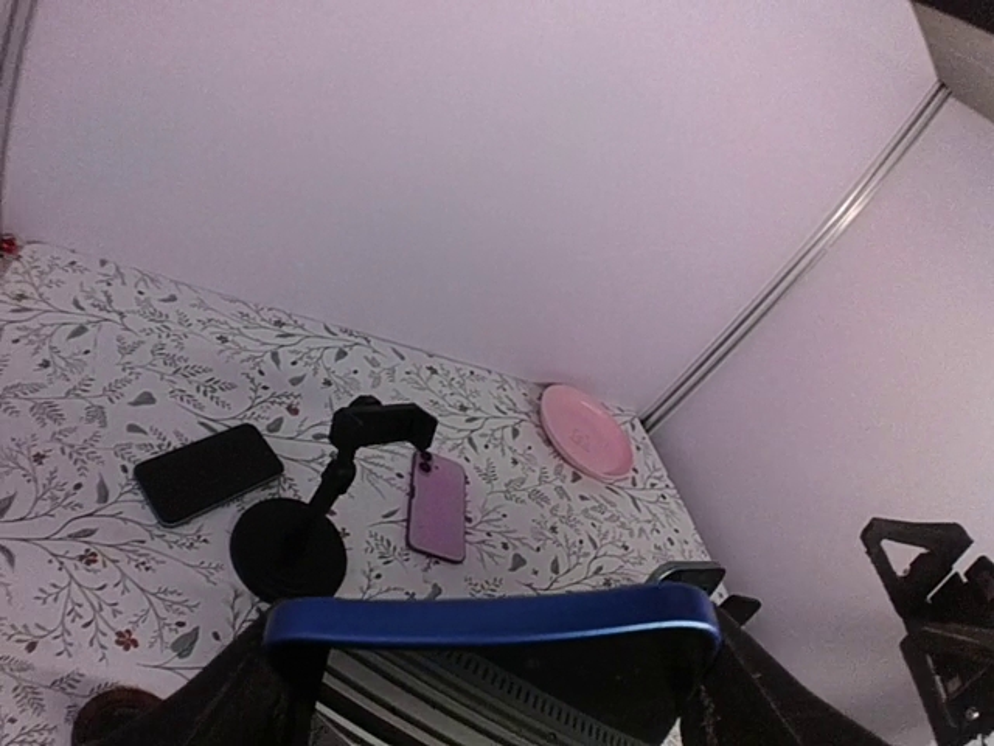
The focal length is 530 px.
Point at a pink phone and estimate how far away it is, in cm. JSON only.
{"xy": [437, 516], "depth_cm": 58.3}
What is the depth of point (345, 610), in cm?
7.0
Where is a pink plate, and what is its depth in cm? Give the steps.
Position in the image: (584, 434)
Endpoints: (544, 393), (625, 474)
Apparent size = √((625 − 544)² + (474 − 393)²) = 115 px
Physical size ≈ 19.6 cm
Depth = focal length × physical size / apparent size = 530 × 19.6 / 115 = 90.3 cm
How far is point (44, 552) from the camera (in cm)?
30.2
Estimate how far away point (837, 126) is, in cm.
68.8
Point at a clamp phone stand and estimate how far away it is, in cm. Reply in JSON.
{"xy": [288, 550], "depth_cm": 43.4}
